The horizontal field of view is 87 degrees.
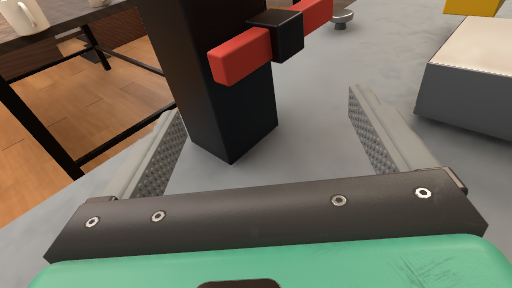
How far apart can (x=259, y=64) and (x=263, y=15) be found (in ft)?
0.129

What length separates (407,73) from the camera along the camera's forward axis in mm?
360

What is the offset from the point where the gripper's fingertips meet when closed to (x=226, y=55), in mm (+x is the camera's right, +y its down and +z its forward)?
(-22, -35, 2)

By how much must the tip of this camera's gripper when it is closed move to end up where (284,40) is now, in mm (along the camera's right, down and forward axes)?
(16, -53, 25)

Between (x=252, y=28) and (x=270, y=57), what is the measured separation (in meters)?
0.023

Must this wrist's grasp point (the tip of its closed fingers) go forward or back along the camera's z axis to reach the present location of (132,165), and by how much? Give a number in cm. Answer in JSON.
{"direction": "back", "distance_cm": 4.2}

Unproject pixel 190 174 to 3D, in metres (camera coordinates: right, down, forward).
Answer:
(-0.068, 0.032, 0.281)

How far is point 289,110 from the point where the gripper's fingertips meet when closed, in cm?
18.0

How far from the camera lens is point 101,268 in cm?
6.6

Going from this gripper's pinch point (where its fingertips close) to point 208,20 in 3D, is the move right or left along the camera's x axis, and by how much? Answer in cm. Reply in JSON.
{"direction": "left", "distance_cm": 3.9}

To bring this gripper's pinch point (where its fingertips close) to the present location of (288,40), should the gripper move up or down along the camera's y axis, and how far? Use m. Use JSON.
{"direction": "up", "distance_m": 0.054}

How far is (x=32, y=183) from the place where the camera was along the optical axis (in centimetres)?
146.1

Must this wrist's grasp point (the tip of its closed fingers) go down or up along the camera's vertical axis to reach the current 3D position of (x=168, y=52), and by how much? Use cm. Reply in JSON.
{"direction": "up", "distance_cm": 5.8}

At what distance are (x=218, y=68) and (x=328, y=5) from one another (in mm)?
121

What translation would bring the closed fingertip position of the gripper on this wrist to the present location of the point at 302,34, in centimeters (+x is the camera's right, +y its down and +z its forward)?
(3.1, -6.2, 3.8)

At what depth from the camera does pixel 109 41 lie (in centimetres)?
285.8

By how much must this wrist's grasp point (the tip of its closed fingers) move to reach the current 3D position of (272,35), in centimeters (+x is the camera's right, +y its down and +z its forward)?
(0.7, -5.5, 2.2)

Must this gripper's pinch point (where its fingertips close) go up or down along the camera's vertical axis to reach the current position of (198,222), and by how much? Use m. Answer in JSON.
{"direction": "down", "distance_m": 0.040}

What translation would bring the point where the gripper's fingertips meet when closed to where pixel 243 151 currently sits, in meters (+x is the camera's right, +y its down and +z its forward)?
(-0.017, 0.027, 0.122)

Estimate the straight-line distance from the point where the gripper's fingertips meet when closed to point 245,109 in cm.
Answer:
10.2
